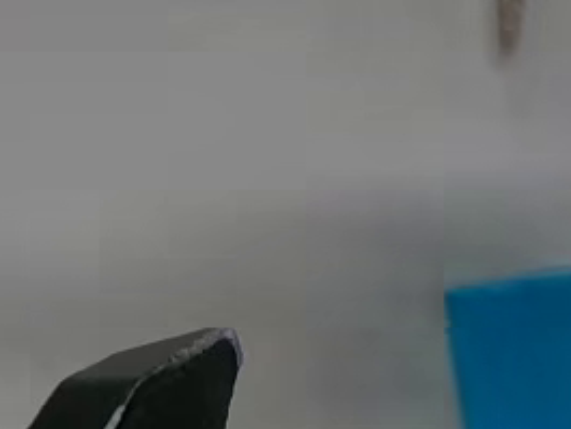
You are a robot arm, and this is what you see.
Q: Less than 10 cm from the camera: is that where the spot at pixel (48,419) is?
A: Yes
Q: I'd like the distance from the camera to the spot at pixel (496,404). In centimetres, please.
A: Estimated at 10.8 cm.
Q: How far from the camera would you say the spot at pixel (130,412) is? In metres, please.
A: 0.073 m, roughly.
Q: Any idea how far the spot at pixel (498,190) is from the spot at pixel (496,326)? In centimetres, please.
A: About 2.7 cm.
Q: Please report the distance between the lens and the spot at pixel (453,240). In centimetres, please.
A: 12.8 cm.
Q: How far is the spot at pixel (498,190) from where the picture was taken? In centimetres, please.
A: Looks like 12.8 cm.
